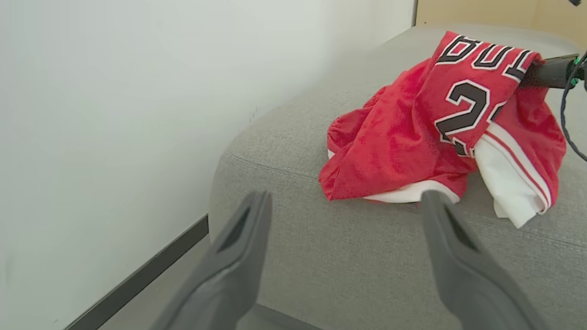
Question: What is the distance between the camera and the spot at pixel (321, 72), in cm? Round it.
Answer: Measured from the camera, the spot at pixel (321, 72) is 121 centimeters away.

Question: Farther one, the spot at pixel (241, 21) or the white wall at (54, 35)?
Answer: For the spot at pixel (241, 21) versus the white wall at (54, 35), the deeper object is the spot at pixel (241, 21).

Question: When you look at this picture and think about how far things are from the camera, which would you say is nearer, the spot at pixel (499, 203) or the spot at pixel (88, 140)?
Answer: Measured from the camera, the closer of the spot at pixel (499, 203) and the spot at pixel (88, 140) is the spot at pixel (499, 203).

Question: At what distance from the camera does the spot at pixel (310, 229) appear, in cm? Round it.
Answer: The distance between the lens and the spot at pixel (310, 229) is 45 centimeters.

